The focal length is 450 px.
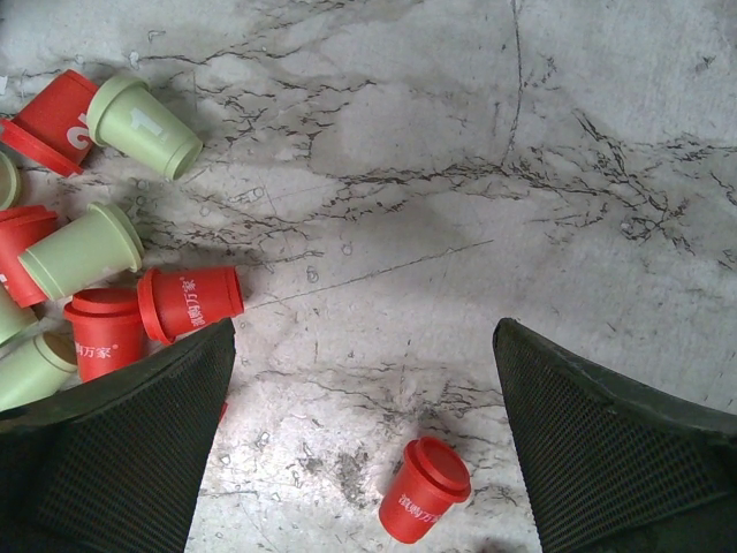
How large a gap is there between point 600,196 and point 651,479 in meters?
0.20

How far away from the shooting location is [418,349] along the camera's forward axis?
0.23m

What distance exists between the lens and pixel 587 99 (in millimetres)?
233

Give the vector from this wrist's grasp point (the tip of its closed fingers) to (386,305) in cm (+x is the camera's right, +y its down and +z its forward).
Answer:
(1.4, -0.4, 8.5)

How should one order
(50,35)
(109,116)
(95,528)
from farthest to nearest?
(50,35) > (109,116) > (95,528)

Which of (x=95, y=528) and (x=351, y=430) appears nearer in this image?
(x=95, y=528)

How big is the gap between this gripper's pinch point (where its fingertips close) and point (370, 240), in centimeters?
9.2

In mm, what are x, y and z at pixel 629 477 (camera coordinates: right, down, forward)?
(43, 33, 74)

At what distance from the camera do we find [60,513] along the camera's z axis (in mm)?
66

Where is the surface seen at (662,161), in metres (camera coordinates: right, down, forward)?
(0.153, -0.061, 0.235)

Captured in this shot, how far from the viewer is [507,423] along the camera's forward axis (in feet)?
0.78

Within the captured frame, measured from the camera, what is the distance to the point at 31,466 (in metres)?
0.06

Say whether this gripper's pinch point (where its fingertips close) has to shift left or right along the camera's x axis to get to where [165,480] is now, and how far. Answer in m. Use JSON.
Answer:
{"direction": "left", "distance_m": 0.039}

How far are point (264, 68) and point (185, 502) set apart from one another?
20.1 centimetres

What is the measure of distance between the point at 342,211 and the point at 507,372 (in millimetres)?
127

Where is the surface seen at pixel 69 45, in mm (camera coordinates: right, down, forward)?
(-152, -117, 225)

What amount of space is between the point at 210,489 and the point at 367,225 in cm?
16.1

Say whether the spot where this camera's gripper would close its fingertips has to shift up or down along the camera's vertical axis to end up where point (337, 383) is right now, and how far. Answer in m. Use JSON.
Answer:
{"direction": "down", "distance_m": 0.036}

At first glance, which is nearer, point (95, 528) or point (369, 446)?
point (95, 528)

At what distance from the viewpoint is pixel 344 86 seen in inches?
9.04

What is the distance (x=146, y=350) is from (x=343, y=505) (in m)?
0.13

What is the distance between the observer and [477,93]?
0.23 m

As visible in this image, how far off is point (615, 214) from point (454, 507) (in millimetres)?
176

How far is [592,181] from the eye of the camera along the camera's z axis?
0.23 m

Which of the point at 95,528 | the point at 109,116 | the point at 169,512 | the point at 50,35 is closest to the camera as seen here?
the point at 95,528

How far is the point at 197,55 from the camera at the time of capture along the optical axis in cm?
22.7

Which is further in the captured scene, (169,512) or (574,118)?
(574,118)
